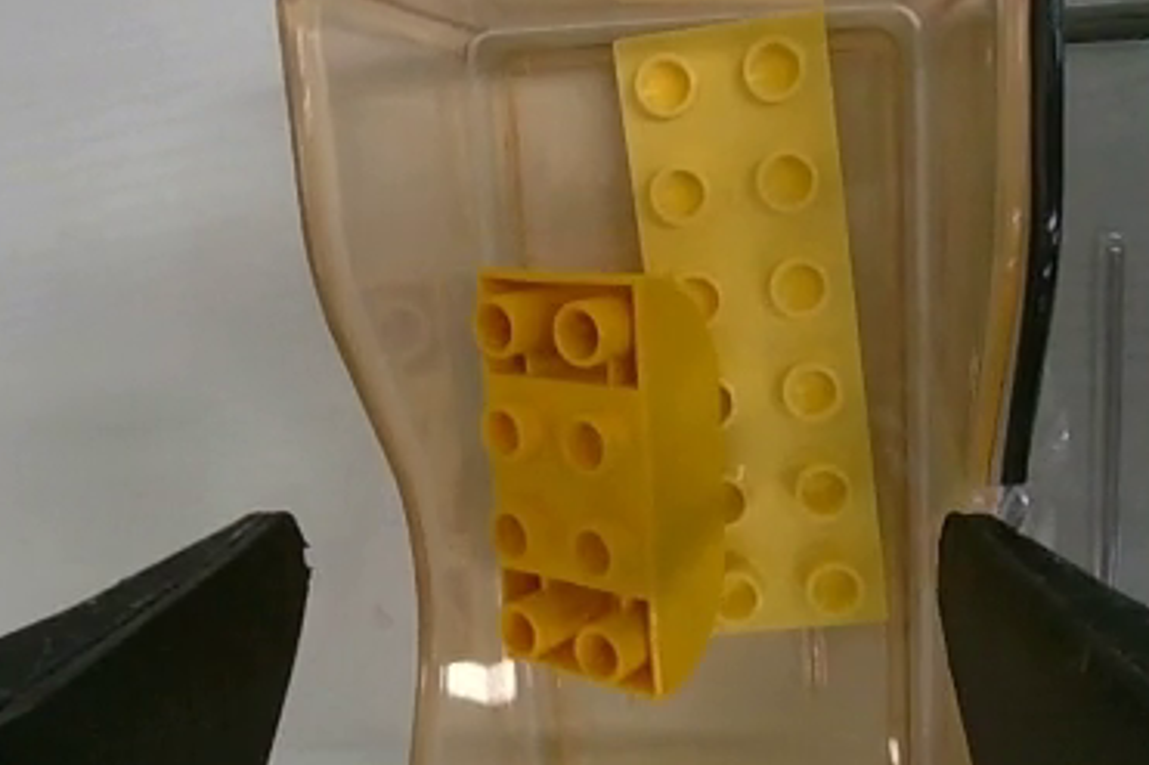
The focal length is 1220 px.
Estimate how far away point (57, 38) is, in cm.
20.4
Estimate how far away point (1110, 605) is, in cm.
10.8
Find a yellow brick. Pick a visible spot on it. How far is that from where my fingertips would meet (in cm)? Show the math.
Where the fingertips would meet: at (611, 539), depth ≈ 14.9 cm
Yellow brick: at (729, 109), depth ≈ 18.0 cm
Forward = object depth − fingertip depth = 18.0 − 14.9 = 3.1 cm
Right of the fingertips ≈ 1.6 cm
Down from the fingertips ≈ -6.0 cm
Distance = √(forward² + right² + down²) = √(3.1² + 1.6² + (-6.0)²) = 6.9 cm
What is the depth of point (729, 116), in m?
0.180
